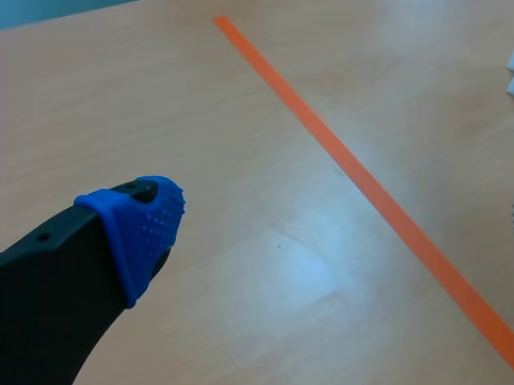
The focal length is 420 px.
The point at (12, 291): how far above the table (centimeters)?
22.7
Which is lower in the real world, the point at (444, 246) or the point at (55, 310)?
point at (444, 246)
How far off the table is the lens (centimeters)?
28.9
